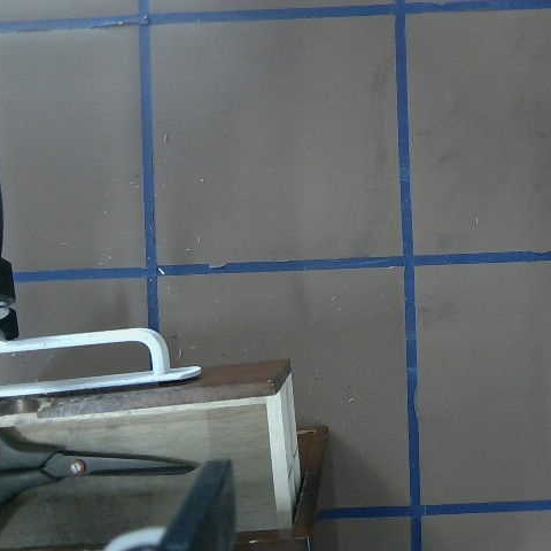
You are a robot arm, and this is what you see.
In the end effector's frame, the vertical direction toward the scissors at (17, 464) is down.
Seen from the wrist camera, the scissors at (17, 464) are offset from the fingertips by 217 mm to the left.
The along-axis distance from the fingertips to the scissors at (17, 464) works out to 153 mm.
